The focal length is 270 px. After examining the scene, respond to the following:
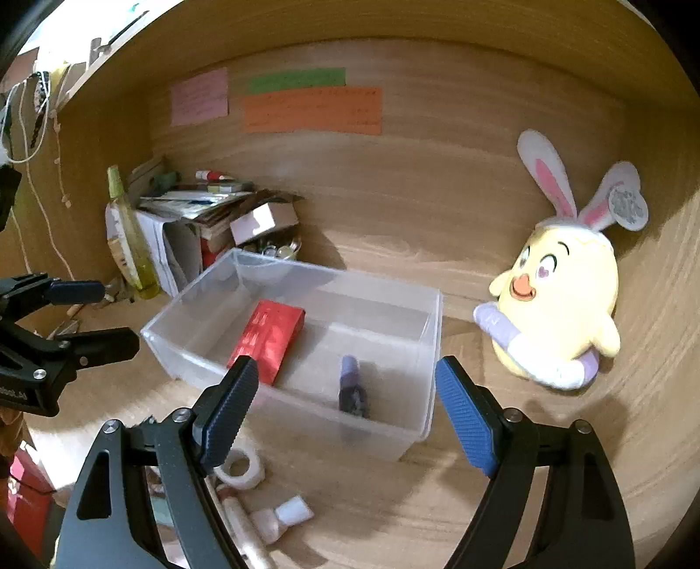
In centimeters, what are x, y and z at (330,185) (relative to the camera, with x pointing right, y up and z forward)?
(-2.1, 14.1, 34.5)

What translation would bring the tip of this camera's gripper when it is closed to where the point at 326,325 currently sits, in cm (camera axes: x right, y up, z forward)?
(-2.4, -0.6, 19.3)

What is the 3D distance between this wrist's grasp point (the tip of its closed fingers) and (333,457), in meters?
0.124

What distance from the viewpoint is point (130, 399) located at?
210 mm

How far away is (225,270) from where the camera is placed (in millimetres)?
304

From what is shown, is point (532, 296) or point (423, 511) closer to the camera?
point (423, 511)

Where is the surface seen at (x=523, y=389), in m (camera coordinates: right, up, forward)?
(0.201, -0.112, 0.241)

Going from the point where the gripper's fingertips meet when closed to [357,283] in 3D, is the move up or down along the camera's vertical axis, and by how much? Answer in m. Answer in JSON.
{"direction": "up", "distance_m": 0.043}

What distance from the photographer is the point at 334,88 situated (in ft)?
0.869

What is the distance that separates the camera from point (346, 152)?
1.023ft

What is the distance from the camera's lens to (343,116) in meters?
0.285

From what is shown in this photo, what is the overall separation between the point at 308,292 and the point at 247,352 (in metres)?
0.099

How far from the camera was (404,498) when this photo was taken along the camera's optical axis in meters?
0.165

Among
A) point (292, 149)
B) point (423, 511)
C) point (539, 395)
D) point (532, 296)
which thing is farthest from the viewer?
point (292, 149)

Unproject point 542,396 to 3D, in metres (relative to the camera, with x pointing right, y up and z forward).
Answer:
(0.224, -0.121, 0.229)

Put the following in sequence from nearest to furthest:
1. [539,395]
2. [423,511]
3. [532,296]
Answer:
[423,511], [532,296], [539,395]

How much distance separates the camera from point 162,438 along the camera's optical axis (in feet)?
0.178

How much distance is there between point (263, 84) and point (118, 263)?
1.174 feet

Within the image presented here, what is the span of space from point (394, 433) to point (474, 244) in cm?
26.9

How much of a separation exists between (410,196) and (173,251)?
315mm

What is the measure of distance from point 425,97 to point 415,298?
23.2 centimetres

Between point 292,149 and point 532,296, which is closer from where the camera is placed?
point 532,296

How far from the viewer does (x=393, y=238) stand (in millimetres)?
360

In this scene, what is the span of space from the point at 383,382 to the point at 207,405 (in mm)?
214

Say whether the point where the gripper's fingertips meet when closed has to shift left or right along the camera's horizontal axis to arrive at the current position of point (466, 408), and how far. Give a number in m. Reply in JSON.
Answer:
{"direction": "right", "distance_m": 0.039}

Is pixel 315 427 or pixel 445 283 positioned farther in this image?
pixel 445 283

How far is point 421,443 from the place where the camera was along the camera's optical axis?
20.5 cm
